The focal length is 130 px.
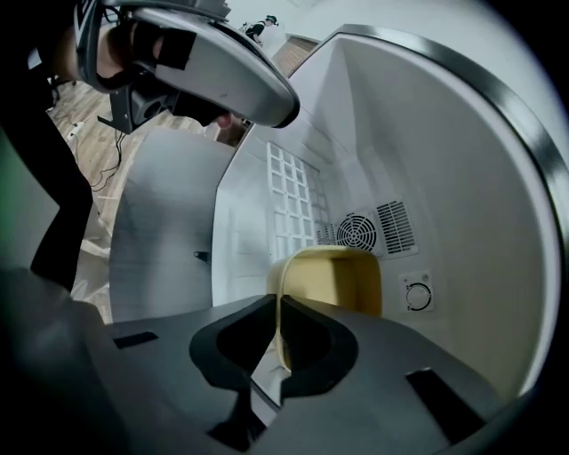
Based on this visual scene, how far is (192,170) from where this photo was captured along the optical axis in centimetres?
38.2

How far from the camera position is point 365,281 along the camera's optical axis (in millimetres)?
160

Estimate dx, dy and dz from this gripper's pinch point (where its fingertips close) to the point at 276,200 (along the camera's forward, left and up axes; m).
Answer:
(0.102, 0.004, 0.096)

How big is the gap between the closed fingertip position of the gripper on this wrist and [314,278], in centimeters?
6.5

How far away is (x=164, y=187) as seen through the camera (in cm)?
31.6

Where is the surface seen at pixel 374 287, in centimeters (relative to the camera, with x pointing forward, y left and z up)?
(15.3, -12.5, -8.2)

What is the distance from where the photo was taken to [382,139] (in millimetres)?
208

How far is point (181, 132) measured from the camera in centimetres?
37.7

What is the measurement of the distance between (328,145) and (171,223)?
44.1 cm

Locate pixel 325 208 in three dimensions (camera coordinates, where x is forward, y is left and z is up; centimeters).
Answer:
(30.6, -10.1, 4.5)

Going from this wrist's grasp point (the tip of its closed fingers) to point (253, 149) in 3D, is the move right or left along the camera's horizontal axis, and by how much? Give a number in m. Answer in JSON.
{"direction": "left", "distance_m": 0.053}

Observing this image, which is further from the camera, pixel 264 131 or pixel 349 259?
pixel 264 131

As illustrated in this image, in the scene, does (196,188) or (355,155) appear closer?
(355,155)

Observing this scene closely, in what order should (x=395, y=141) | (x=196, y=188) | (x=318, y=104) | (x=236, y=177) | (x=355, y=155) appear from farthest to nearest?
(x=196, y=188)
(x=236, y=177)
(x=355, y=155)
(x=395, y=141)
(x=318, y=104)

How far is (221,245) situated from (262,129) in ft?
0.953

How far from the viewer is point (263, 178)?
32.9 cm

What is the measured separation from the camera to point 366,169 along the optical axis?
0.791ft

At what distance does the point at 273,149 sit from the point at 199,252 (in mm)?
318

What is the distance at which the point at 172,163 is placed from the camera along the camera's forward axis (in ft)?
1.116

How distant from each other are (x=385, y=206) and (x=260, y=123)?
0.806 feet

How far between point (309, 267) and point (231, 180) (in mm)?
306

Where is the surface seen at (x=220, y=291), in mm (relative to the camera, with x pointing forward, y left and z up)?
(303, 158, -164)

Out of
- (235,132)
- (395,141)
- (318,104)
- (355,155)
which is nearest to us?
(318,104)

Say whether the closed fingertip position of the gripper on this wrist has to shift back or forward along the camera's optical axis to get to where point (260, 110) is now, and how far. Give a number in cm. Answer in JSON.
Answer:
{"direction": "back", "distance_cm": 4.9}

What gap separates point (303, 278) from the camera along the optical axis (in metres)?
0.149

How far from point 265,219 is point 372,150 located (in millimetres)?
354

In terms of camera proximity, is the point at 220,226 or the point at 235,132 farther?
the point at 235,132
